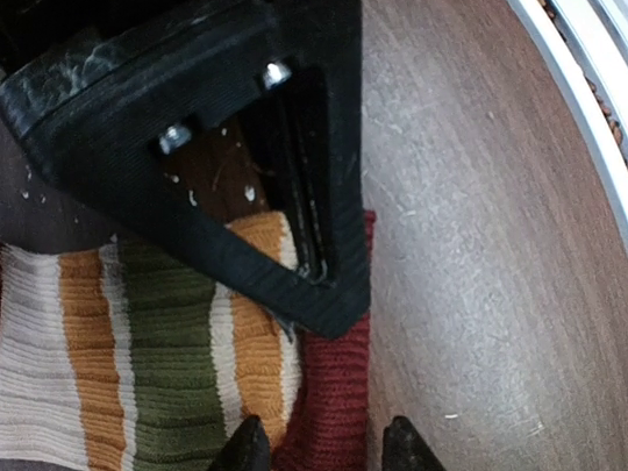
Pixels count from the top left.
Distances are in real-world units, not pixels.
The estimated distance from the point at (325, 223) to the point at (306, 208) is 9 mm.
The camera sees the point at (171, 398) at a depth of 106 mm.
The distance from the camera to the point at (605, 26) is 120 mm.
